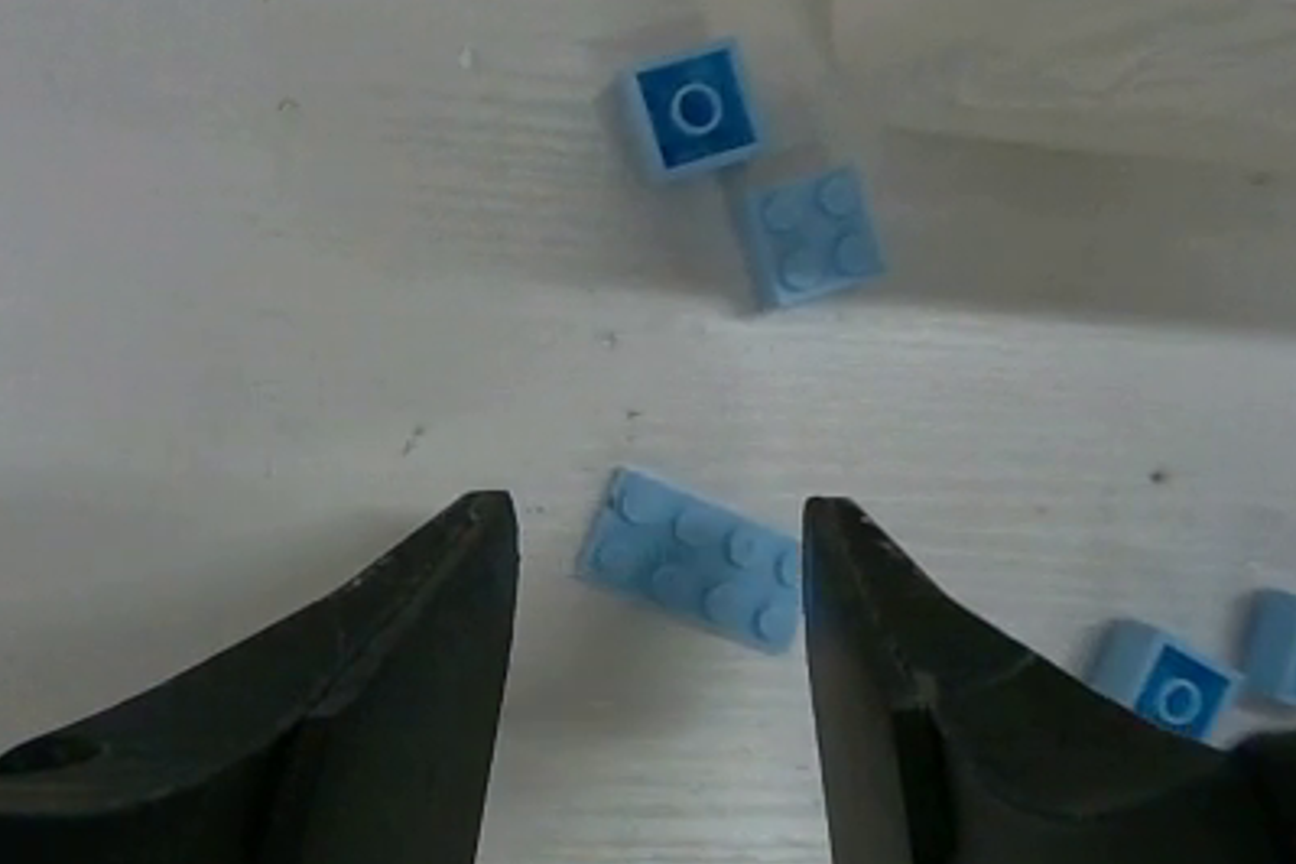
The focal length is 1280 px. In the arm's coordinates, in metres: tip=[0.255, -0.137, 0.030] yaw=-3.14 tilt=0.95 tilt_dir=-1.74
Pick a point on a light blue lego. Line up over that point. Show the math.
Light blue lego: pixel (664, 544)
Going straight down, the gripper lands at: (643, 513)
Gap right in the image ~ 0.003 m
Gap up in the image ~ -0.004 m
Image right, in the arm's axes = (cos(yaw), sin(yaw)) = (cos(-3.14), sin(-3.14)) = (-1.000, -0.002)
Image up, in the arm's axes = (-sin(yaw), cos(yaw)) = (0.002, -1.000)
Move = gap right * image right + gap up * image up = 0.003 * (-1.000, -0.002) + (-0.004) * (0.002, -1.000) = (-0.003, 0.004) m
Target = tip + move = (0.255, -0.137) + (-0.003, 0.004) = (0.252, -0.133) m
Length of the move = sqrt((-0.003)**2 + 0.004**2) = 0.005 m
Lined up before moving (within 0.02 m)? 0.005 < 0.02, so yes
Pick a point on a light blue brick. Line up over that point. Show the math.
Light blue brick: pixel (693, 121)
Going straight down, the gripper lands at: (643, 513)
Gap right in the image ~ 0.006 m
Gap up in the image ~ 0.052 m
Image right, in the arm's axes = (cos(yaw), sin(yaw)) = (cos(-3.14), sin(-3.14)) = (-1.000, -0.002)
Image up, in the arm's axes = (-sin(yaw), cos(yaw)) = (0.002, -1.000)
Move = gap right * image right + gap up * image up = 0.006 * (-1.000, -0.002) + 0.052 * (0.002, -1.000) = (-0.006, -0.052) m
Target = tip + move = (0.255, -0.137) + (-0.006, -0.052) = (0.249, -0.189) m
Length of the move = sqrt((-0.006)**2 + (-0.052)**2) = 0.052 m
Lined up before moving (within 0.02 m)? 0.052 >= 0.02, so no
